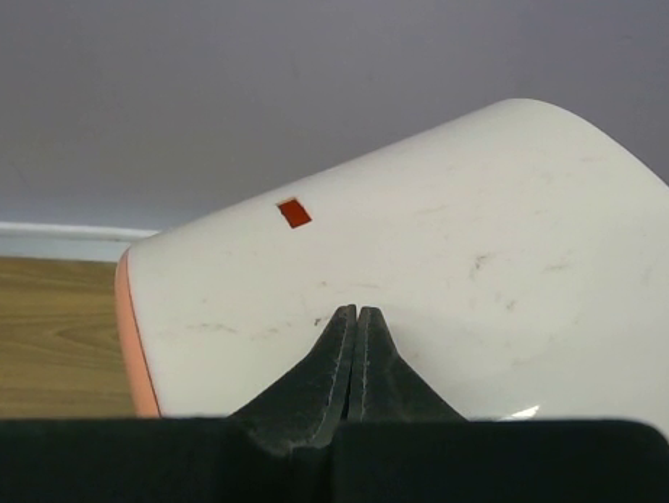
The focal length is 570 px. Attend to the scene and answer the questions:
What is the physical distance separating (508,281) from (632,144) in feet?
0.860

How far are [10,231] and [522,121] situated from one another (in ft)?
1.593

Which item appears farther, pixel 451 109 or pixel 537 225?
pixel 451 109

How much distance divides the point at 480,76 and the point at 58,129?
29.5 centimetres

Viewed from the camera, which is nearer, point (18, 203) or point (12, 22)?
point (12, 22)

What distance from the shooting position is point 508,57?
31.4 centimetres

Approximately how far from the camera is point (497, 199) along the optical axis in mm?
164

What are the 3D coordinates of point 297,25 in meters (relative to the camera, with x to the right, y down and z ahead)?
(-0.020, -0.126, 0.319)

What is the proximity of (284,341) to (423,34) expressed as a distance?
8.84 inches

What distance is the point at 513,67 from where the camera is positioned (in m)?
0.319

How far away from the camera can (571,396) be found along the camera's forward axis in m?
0.132

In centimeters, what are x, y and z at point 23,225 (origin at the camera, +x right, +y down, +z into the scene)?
(-27.4, -2.3, 52.3)

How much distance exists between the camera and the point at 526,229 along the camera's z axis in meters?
0.156

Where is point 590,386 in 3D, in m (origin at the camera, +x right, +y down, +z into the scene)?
(0.062, 0.032, 0.132)

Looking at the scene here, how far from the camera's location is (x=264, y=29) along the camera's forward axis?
1.065 ft

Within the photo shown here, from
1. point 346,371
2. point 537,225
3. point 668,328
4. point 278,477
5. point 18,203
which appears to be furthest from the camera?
point 18,203

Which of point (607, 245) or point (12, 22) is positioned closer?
point (607, 245)

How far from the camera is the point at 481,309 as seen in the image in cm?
14.6

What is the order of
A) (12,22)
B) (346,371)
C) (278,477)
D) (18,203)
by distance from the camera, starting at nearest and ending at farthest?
(278,477) → (346,371) → (12,22) → (18,203)

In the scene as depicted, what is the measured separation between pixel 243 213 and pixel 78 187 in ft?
1.099

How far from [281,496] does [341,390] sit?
0.143 feet

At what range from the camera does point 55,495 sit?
33 millimetres

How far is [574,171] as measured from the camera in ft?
0.536
